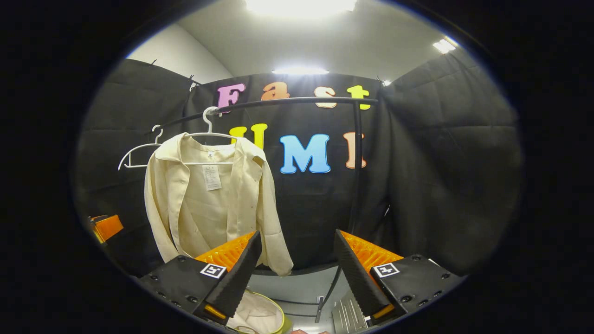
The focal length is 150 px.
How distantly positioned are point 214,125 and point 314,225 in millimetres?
1153

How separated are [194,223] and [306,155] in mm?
821

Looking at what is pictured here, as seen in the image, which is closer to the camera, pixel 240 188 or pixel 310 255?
pixel 240 188

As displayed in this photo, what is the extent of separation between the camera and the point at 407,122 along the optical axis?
2.584ft

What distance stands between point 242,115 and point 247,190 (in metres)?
0.840

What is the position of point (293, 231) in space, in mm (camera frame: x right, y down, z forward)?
(-34, 507, 1005)

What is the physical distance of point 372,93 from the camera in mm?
1052

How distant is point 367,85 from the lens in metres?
1.050

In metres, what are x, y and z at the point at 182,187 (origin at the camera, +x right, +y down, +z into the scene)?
(-0.283, 0.046, 0.278)

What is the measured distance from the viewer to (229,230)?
39.3cm

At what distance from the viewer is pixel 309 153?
1.009m

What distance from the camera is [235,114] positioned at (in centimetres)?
98.6

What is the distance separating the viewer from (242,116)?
98.9 cm

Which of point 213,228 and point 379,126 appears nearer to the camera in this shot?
point 213,228

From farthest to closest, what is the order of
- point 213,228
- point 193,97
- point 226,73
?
point 226,73, point 193,97, point 213,228

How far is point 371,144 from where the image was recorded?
1.058 meters

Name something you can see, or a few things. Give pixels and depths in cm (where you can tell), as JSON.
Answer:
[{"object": "cream shirt", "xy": [209, 200], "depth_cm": 37.4}, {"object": "laundry hamper", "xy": [257, 315]}, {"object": "empty white hanger", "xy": [137, 155]}, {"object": "black rail", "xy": [297, 100], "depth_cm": 33.1}]

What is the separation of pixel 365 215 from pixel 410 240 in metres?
0.486
